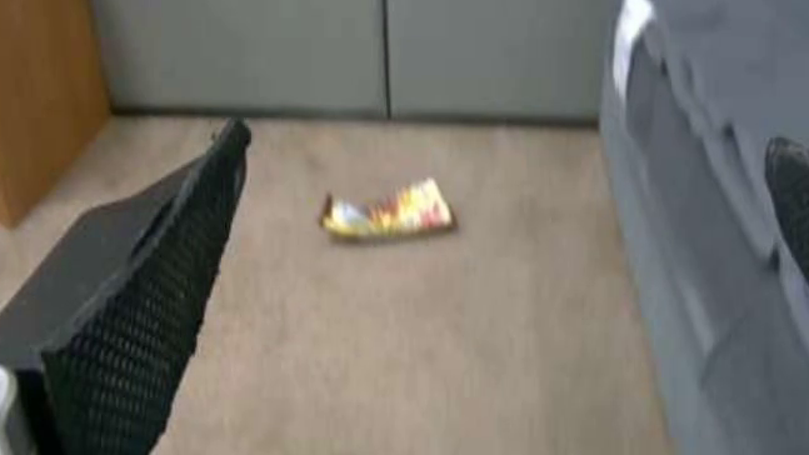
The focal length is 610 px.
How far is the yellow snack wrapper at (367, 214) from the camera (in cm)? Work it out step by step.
True span: about 19.0 cm
Endpoints: (320, 222), (447, 203)
Span in pixels = sqrt((447 - 320)^2 + (222 - 203)^2) = 128 px
Depth = focal length * true span / span in pixels = 610 * 19.0 / 128 = 90.5 cm
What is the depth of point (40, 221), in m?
0.949
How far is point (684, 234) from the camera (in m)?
0.470
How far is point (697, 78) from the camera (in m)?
0.526
